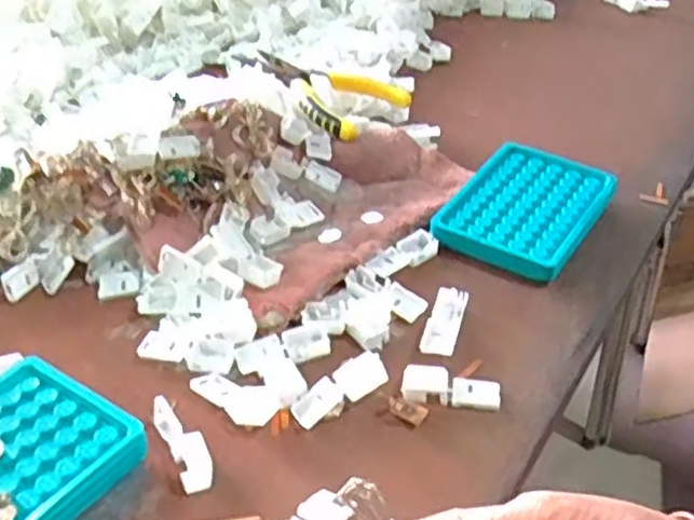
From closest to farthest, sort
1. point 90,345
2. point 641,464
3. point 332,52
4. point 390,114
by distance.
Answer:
point 90,345 < point 390,114 < point 332,52 < point 641,464

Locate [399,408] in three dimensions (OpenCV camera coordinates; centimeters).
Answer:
(2.9, 8.1, 40.8)

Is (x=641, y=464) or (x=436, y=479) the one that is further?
(x=641, y=464)

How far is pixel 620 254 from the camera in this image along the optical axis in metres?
0.53

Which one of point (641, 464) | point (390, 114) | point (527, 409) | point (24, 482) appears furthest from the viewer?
point (641, 464)

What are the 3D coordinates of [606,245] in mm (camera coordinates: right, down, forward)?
(187, -11, 531)

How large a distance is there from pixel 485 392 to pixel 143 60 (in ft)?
1.77

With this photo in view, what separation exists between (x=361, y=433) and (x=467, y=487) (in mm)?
65

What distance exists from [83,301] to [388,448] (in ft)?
0.78

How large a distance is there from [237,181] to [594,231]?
262mm

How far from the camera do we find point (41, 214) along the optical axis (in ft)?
1.72

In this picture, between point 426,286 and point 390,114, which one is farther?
point 390,114

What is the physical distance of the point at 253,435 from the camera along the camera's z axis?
406 millimetres

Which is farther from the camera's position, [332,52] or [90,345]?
[332,52]

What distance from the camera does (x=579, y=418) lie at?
137.9cm

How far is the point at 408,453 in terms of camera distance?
1.295 ft

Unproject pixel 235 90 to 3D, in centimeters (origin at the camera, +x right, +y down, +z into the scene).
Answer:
(-9.9, -15.2, 67.6)

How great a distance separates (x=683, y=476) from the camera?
1.20 m

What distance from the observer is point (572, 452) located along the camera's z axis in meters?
1.27

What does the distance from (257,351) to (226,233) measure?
0.311 feet

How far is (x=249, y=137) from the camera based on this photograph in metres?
0.58

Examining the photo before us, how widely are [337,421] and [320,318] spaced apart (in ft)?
0.27

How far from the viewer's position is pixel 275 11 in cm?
86.1
